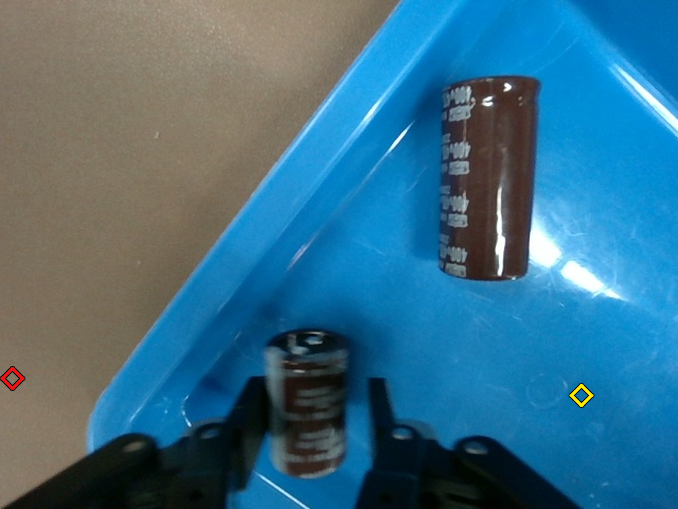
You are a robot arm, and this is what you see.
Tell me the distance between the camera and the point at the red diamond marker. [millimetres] approx. 172 mm
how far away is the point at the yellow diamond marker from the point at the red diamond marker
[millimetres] approx. 238 mm
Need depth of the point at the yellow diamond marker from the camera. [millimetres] approx. 168 mm
